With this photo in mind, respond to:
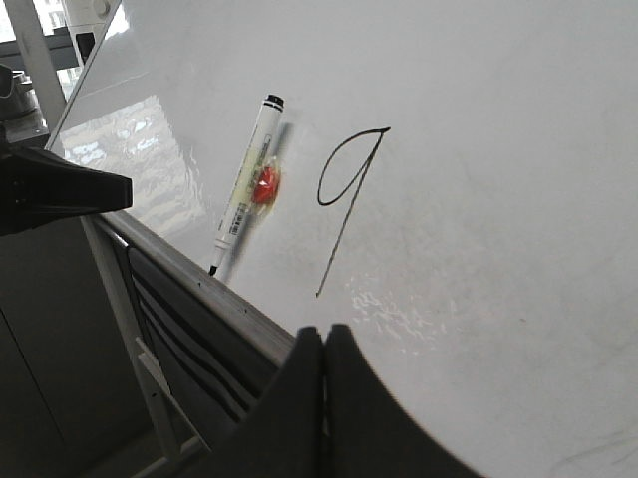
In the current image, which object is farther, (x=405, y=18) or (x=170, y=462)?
(x=170, y=462)

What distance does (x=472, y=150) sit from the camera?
0.260 m

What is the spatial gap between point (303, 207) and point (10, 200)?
0.179 meters

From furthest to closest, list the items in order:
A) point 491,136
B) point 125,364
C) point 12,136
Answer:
point 125,364 → point 12,136 → point 491,136

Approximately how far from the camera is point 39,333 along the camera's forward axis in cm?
107.0

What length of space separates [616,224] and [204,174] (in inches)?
12.88

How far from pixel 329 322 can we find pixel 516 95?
16.1cm

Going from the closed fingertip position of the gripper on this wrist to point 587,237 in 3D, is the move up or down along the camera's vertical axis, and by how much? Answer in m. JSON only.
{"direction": "up", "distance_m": 0.028}

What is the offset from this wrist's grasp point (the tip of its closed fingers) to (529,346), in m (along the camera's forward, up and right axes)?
(0.095, -0.019, 0.089)

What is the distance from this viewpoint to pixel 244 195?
0.350 meters

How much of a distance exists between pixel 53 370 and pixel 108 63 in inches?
29.84

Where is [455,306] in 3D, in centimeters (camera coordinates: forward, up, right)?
(24.0, -3.8, 6.5)

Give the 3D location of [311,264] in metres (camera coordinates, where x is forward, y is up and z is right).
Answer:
(0.313, -0.023, -0.007)

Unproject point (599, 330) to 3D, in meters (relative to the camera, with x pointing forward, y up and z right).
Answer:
(0.198, -0.041, 0.111)

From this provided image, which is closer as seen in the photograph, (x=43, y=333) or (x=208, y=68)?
(x=208, y=68)

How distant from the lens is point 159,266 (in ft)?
1.442

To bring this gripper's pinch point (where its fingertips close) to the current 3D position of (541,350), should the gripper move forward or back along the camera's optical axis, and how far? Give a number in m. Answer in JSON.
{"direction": "forward", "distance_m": 0.092}

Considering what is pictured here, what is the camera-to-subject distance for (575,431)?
7.56 inches

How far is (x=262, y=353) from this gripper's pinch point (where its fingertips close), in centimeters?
19.9

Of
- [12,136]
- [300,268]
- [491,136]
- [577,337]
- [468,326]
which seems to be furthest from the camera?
[12,136]

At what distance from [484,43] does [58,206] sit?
273 millimetres

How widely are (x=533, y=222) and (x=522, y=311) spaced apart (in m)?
0.042

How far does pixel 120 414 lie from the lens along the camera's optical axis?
1.260 m

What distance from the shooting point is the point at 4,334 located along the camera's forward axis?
1.026m

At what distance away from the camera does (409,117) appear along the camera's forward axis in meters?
0.296

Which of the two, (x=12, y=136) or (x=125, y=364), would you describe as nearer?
(x=12, y=136)

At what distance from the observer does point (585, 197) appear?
216 mm
